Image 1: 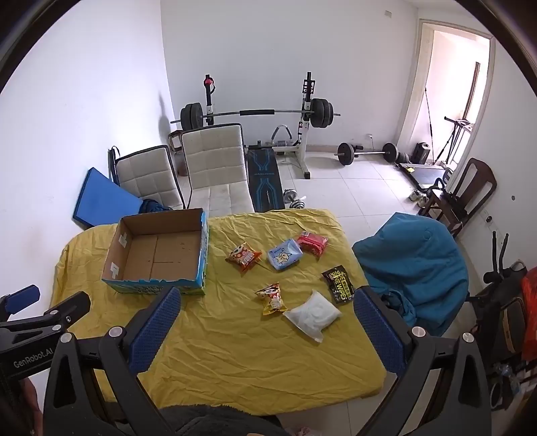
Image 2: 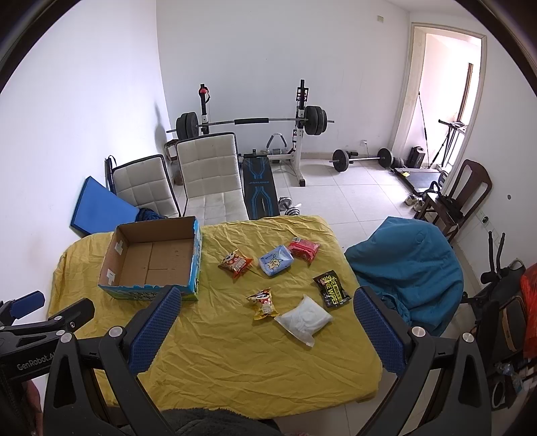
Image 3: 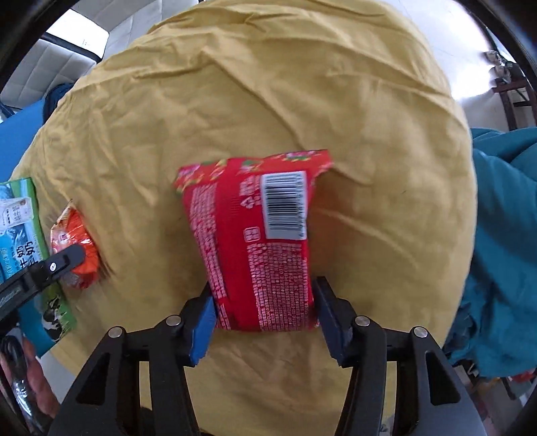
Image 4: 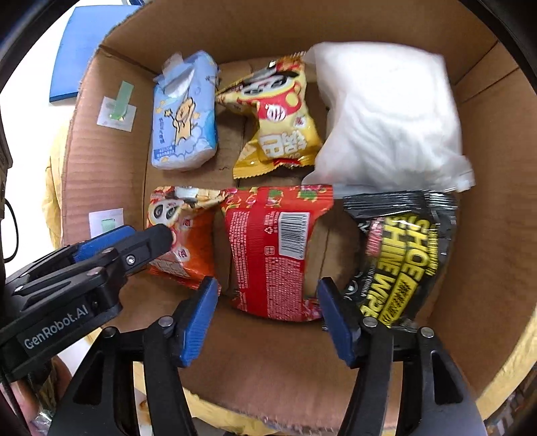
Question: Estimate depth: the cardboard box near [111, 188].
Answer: 15.4 centimeters

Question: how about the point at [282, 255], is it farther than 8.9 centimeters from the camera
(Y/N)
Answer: Y

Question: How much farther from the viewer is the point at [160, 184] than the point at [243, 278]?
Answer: 5.3 centimeters

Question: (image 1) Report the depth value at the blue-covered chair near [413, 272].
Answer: 59.0 centimeters

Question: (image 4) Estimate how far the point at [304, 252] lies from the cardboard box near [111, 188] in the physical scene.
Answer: 18.5 centimeters

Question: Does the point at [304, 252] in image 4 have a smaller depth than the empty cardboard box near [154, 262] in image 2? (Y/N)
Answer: Y

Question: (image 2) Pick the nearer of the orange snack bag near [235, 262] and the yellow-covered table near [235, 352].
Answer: the yellow-covered table

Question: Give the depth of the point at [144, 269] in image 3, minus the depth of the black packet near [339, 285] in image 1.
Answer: -41.6 centimeters

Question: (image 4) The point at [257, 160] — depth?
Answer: 13.9 centimeters

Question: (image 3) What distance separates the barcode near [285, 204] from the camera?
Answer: 8.3 centimeters

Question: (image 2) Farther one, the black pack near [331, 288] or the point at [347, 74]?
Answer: the point at [347, 74]

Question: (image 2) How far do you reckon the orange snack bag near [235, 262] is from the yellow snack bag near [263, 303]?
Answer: 16.1 centimeters

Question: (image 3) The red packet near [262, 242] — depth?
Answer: 8.9 centimeters

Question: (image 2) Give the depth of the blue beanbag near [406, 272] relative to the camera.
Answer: 60.2 centimeters

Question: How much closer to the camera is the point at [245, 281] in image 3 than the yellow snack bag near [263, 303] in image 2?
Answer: 42.0 centimeters

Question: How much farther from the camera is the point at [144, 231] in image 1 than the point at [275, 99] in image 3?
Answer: 56.0 centimeters

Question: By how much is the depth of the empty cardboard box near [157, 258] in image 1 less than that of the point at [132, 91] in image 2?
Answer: 45.0 centimeters

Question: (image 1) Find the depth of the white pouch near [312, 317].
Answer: 47.0 centimeters

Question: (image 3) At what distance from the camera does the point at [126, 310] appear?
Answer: 15.7 centimeters

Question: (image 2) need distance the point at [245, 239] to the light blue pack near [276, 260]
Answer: 14.9 centimeters

